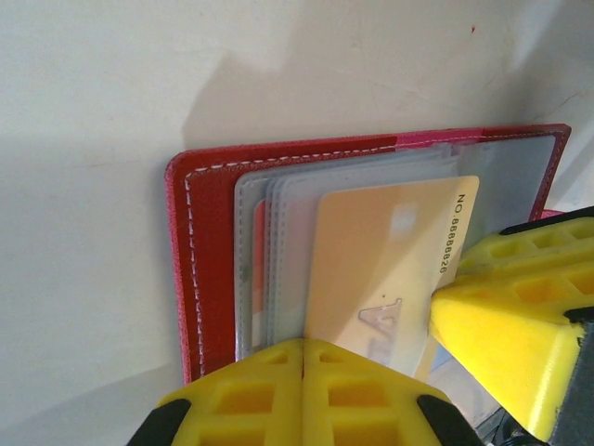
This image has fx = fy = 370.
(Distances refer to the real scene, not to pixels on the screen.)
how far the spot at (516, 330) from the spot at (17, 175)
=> Roughly 110 mm
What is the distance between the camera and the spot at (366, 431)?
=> Roughly 59 mm
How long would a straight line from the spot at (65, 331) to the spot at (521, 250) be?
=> Roughly 132 mm
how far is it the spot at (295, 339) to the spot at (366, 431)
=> Roughly 33 mm
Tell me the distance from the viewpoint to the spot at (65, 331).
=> Roughly 68 mm
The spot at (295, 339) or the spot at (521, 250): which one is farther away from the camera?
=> The spot at (521, 250)
